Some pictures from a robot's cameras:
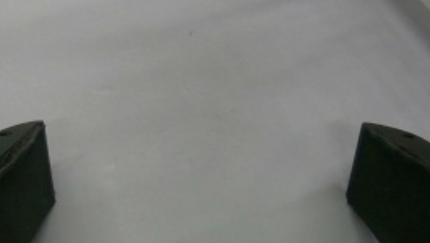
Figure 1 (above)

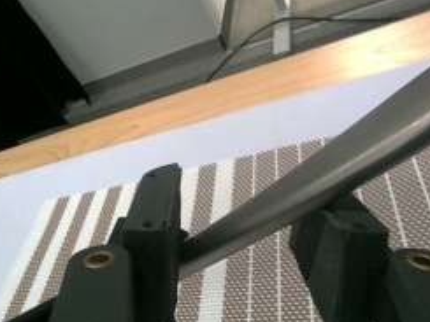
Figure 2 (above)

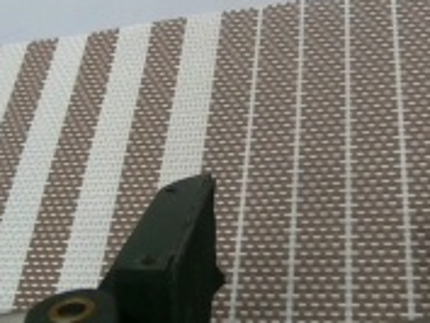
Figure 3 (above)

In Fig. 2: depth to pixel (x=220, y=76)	162.3 cm.
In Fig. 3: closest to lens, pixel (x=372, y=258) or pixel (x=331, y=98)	Pixel (x=372, y=258).
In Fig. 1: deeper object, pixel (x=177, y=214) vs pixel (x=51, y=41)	Pixel (x=51, y=41).
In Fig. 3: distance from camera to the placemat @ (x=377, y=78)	13.7 cm.
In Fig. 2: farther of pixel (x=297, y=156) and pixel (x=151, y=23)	Pixel (x=151, y=23).
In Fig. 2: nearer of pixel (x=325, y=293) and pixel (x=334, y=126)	Pixel (x=325, y=293).
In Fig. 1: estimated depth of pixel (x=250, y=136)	14.3 cm.
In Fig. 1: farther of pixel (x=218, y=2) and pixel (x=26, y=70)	Pixel (x=218, y=2).
